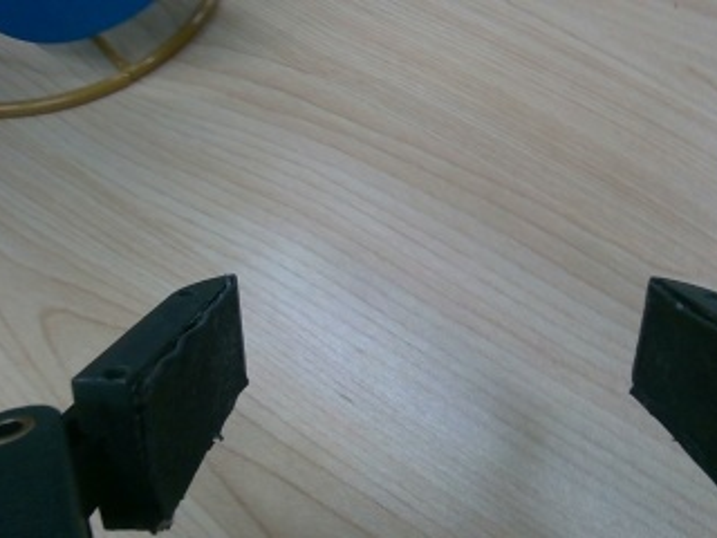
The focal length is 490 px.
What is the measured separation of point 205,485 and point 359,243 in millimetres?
88

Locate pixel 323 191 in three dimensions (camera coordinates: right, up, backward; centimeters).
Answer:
(-1.2, 2.8, -18.0)

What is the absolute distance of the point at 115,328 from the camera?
163 millimetres

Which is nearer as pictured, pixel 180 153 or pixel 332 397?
pixel 332 397

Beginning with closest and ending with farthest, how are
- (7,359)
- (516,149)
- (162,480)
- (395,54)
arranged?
(162,480)
(7,359)
(516,149)
(395,54)

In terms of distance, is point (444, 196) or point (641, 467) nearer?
point (641, 467)

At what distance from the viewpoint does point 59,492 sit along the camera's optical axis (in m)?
0.053

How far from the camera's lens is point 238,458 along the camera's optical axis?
0.472 feet

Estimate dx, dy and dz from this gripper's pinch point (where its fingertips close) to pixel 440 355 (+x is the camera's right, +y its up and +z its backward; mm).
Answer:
(8, -21, -41)

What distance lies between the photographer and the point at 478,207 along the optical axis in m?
0.173

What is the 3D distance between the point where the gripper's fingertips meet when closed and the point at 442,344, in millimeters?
47

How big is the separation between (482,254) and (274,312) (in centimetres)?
7.3

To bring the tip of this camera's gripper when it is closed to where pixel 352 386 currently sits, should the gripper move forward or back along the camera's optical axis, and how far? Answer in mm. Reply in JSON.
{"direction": "forward", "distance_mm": 39}

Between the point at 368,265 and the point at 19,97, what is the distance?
0.160 meters

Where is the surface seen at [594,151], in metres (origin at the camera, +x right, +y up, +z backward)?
(0.091, 0.045, -0.180)

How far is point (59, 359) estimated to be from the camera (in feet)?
0.521

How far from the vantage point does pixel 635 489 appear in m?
0.133

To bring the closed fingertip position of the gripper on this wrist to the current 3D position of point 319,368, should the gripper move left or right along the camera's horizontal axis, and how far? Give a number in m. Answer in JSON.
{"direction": "left", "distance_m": 0.029}

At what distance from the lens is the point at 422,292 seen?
0.529ft

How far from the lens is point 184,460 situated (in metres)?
0.075

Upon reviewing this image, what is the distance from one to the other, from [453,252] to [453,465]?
0.225ft

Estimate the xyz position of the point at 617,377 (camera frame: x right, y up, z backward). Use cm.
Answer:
(8.1, -3.4, -14.5)

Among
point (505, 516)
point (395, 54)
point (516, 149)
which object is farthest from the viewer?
point (395, 54)

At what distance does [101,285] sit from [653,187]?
0.650 ft

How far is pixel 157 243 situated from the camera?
17.5 cm

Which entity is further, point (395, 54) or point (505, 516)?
point (395, 54)

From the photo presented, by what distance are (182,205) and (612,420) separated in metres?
0.161
